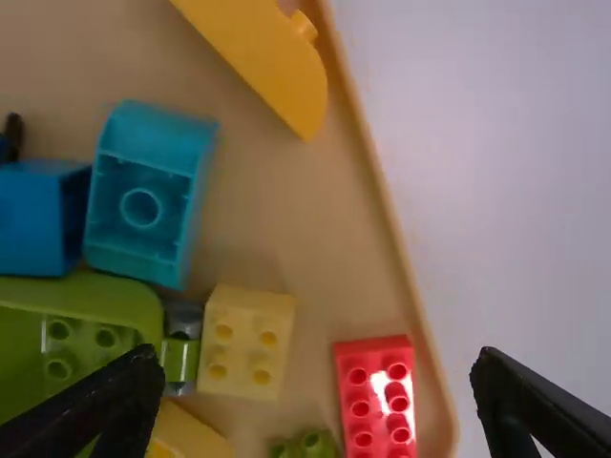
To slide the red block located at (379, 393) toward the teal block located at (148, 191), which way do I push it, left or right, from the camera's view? left
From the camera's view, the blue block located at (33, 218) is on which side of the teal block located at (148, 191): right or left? left
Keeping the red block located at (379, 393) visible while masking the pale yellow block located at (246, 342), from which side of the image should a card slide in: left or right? left
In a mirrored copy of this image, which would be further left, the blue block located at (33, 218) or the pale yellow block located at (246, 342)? the pale yellow block
